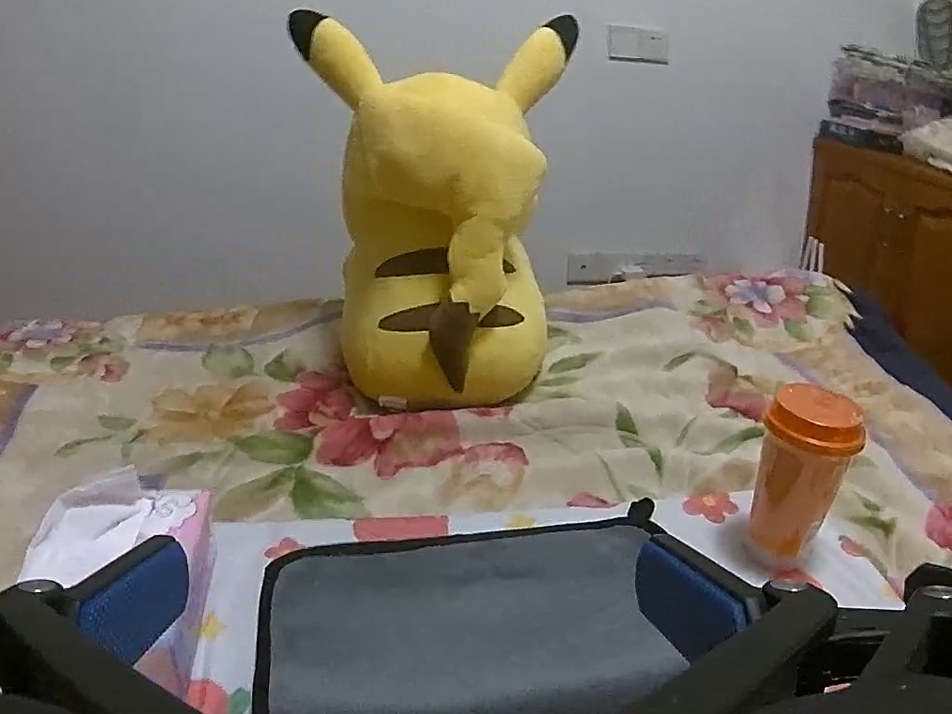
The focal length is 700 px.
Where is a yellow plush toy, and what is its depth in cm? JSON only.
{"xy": [444, 309], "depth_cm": 69.2}
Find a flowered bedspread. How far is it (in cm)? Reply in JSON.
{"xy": [652, 394], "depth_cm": 78.7}
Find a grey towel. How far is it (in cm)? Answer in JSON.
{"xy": [506, 631], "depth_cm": 42.8}
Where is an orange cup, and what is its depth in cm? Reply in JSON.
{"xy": [813, 427], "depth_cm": 43.0}
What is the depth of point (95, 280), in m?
1.674
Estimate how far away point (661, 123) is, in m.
1.665
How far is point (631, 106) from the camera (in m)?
1.640
